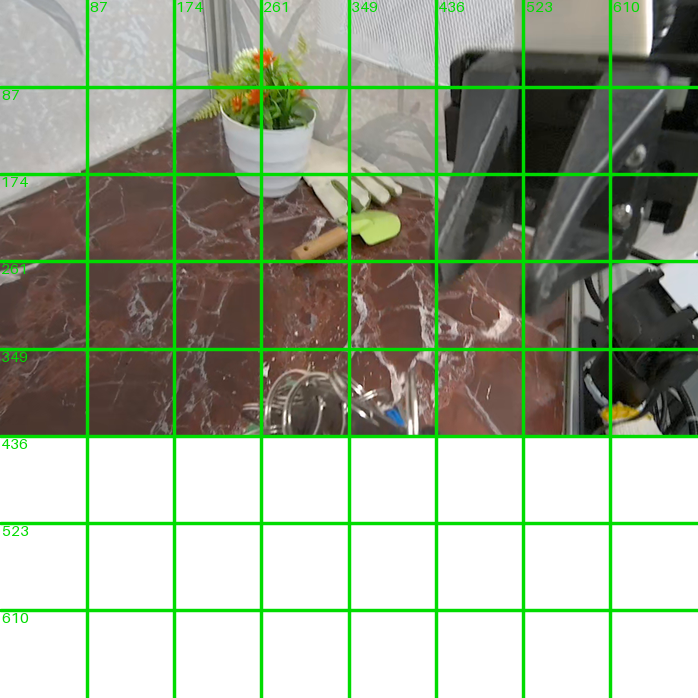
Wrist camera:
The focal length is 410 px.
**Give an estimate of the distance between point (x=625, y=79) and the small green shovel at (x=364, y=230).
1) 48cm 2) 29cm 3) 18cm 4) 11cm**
1

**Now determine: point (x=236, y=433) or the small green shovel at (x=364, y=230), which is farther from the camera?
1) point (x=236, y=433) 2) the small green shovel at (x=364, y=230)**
2

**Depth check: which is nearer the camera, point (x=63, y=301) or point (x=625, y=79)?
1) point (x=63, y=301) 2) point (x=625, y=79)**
2

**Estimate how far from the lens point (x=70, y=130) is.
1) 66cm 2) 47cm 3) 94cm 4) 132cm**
1

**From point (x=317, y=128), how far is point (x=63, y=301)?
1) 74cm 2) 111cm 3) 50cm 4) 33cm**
3

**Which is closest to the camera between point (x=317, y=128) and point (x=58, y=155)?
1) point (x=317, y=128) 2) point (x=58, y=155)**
2

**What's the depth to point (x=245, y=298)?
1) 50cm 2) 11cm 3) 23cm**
1

